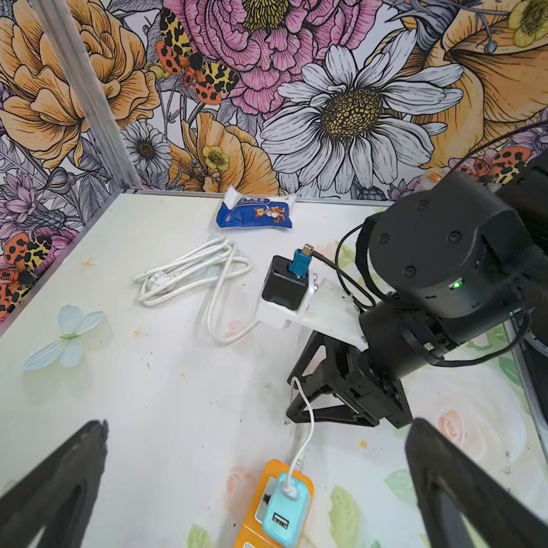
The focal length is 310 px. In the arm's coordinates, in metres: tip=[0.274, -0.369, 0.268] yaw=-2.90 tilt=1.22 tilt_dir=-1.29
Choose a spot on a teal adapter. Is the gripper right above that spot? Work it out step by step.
Teal adapter: pixel (283, 515)
Where the gripper would land: (284, 516)
Error right in the picture ≈ -0.001 m
Error up in the picture ≈ 0.000 m
Picture right, in the arm's axes = (cos(yaw), sin(yaw)) = (cos(-2.90), sin(-2.90)) = (-0.971, -0.239)
Picture up, in the arm's axes = (-sin(yaw), cos(yaw)) = (0.239, -0.971)
Move = error right × picture right + error up × picture up = -0.001 × (-0.971, -0.239) + 0.000 × (0.239, -0.971) = (0.001, 0.000) m
New position = tip + move = (0.274, -0.369) + (0.001, 0.000) = (0.275, -0.369) m
Distance to move = √(0.001² + 0.000²) = 0.001 m
Lined up (within 0.02 m)? 0.001 < 0.02, so yes
